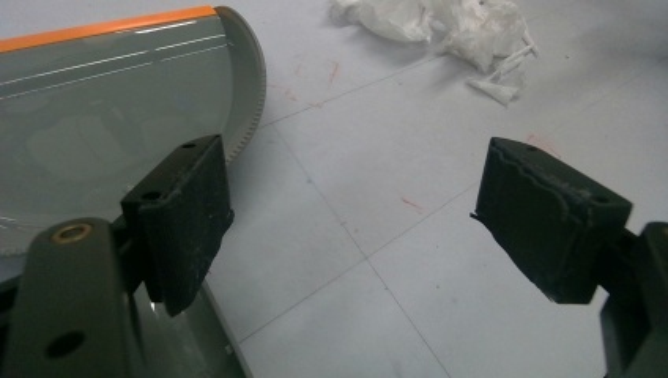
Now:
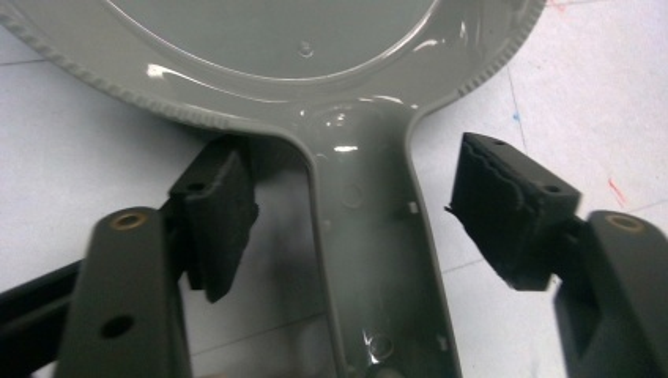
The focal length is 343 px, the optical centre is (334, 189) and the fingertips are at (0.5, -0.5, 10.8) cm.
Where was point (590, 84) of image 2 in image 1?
[359, 142]
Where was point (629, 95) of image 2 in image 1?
[392, 139]
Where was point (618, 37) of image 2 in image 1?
[368, 109]
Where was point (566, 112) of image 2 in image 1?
[348, 165]
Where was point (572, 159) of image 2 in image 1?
[366, 194]
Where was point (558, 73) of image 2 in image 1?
[332, 143]
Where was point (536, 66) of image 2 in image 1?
[313, 144]
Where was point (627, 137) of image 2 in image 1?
[404, 166]
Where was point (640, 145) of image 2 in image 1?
[416, 168]
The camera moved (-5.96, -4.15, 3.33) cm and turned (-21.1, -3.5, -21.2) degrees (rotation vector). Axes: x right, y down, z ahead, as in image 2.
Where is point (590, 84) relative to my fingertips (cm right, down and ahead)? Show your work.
Match in image 1: (359, 142)
Lens distortion: small
Corrected for the turn = (359, 142) rotated by (21.1, 3.5, 21.2) degrees = (427, 21)
Shift in x = 427 - 590 = -163 px
Pixels from centre = 427 - 334 = 93 px
Depth = (focal length × move right - pixels from centre × move ahead) / shift = (343 × (-5.96) - 93 × 3.33) / (-163) = (-2044.28 - 309.69) / (-163) = -2353.97 / (-163) = 14.4 cm
Right of the camera ≈ 10.9 cm
Down from the camera ≈ -4.5 cm
Offset = (right, down, depth) - fingertips = (10.9, -4.5, 14.4) - (0.5, -0.5, 10.8) = (10.4, -4.0, 3.6) cm
Between the fingers? no
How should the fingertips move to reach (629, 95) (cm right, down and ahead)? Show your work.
Match in image 1: (392, 139)
Lens distortion: small
Corrected for the turn = (392, 139) rotated by (21.1, 3.5, 21.2) degrees = (463, 31)
Shift in x = 463 - 629 = -166 px
Pixels from centre = 463 - 334 = 129 px
Depth = (focal length × move right - pixels from centre × move ahead) / shift = (343 × (-5.96) - 129 × 3.33) / (-166) = (-2044.28 - 429.57) / (-166) = -2473.85 / (-166) = 14.9 cm
Right of the camera ≈ 13.0 cm
Down from the camera ≈ -4.1 cm
Offset = (right, down, depth) - fingertips = (13.0, -4.1, 14.9) - (0.5, -0.5, 10.8) = (12.5, -3.6, 4.1) cm
Between the fingers? no
